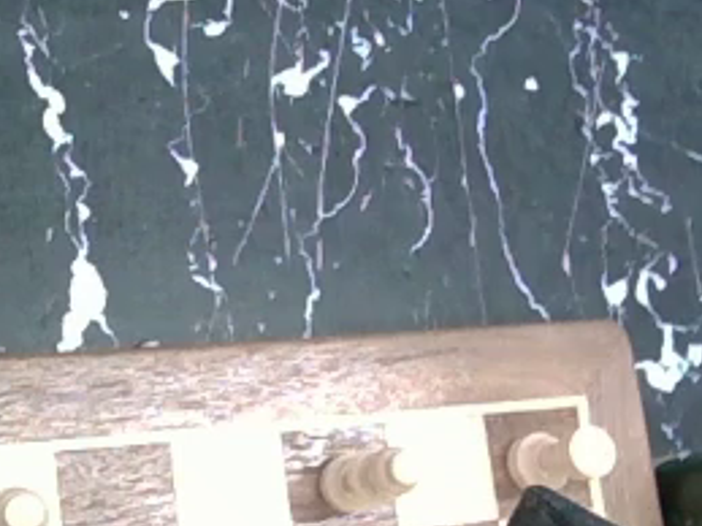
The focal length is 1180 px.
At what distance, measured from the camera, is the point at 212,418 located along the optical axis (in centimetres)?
30.9

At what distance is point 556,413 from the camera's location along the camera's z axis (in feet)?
1.141

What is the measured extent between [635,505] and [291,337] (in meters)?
0.111

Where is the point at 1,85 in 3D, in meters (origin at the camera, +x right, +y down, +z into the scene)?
(-0.102, -0.052, 0.337)

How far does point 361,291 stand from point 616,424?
0.276 feet

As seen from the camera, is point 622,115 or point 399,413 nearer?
point 399,413

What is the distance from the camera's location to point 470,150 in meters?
0.390

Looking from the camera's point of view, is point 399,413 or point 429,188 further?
point 429,188

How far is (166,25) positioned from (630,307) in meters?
0.174

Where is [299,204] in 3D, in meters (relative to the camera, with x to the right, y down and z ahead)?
(-0.017, -0.017, 0.363)

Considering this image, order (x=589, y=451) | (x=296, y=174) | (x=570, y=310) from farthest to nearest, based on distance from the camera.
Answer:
(x=570, y=310) > (x=296, y=174) > (x=589, y=451)

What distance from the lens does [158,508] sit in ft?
0.975

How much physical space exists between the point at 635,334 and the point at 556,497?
0.869 ft

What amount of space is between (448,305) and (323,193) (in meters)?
0.052

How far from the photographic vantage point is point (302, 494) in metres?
0.313

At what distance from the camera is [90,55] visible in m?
0.350

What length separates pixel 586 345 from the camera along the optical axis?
0.358 m

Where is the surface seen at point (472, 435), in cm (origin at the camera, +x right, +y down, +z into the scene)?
(3.4, 4.9, 33.6)

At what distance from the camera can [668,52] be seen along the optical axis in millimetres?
429

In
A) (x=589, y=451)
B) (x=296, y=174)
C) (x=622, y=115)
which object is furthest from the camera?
(x=622, y=115)

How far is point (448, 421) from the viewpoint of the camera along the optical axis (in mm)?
334

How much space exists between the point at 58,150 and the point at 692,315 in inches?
8.41
